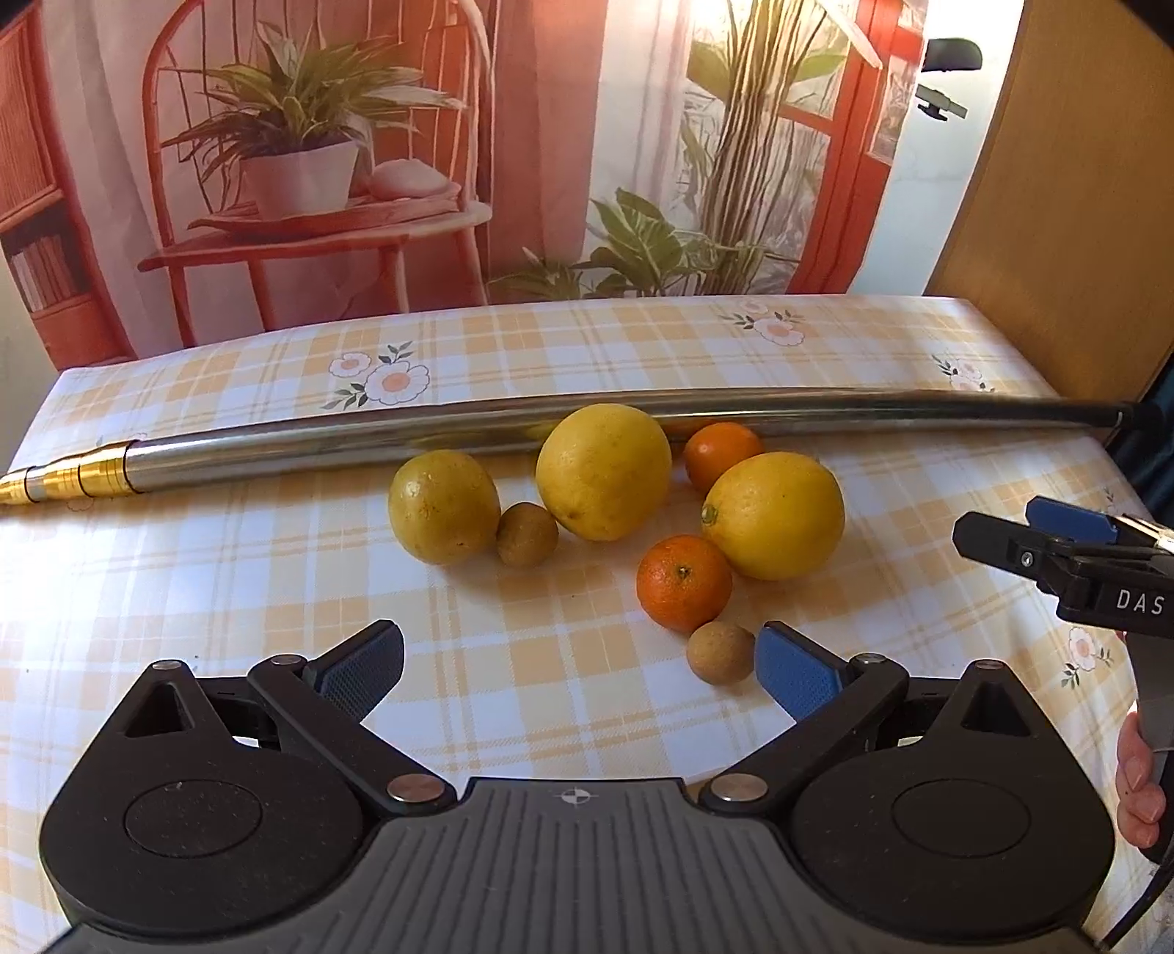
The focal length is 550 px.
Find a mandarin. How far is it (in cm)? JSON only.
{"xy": [684, 585], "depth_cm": 20.1}
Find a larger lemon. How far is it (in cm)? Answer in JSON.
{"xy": [603, 471], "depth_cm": 21.2}
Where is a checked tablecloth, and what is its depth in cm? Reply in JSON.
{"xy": [221, 588], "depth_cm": 21.1}
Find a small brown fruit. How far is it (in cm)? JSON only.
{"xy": [720, 651], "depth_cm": 19.1}
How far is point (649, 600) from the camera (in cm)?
20.8
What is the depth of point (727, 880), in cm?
4.5
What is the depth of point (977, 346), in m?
0.41
